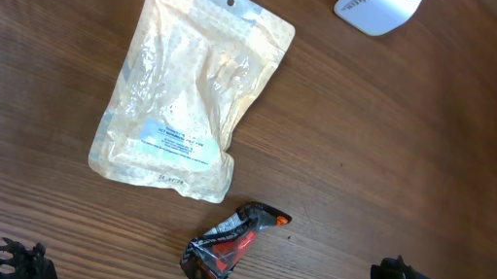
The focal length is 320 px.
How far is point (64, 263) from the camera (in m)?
0.307
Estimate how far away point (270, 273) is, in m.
0.397
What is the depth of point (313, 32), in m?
0.405
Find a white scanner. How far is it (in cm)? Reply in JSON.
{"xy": [376, 9], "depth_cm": 38.8}
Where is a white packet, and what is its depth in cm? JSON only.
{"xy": [210, 44], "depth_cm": 32.4}
